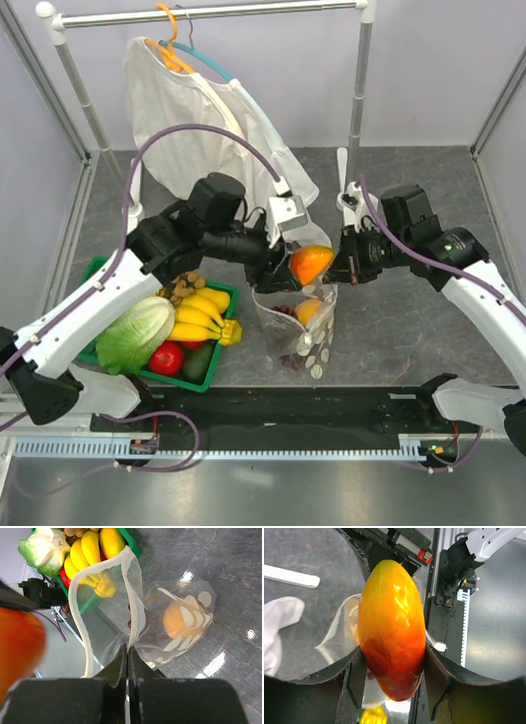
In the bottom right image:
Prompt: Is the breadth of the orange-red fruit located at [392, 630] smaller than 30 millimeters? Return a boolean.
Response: false

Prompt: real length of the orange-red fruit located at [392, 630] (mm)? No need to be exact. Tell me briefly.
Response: 116 millimeters end to end.

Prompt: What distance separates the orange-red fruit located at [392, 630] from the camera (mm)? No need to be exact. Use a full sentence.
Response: The camera is 101 millimeters from the orange-red fruit located at [392, 630].

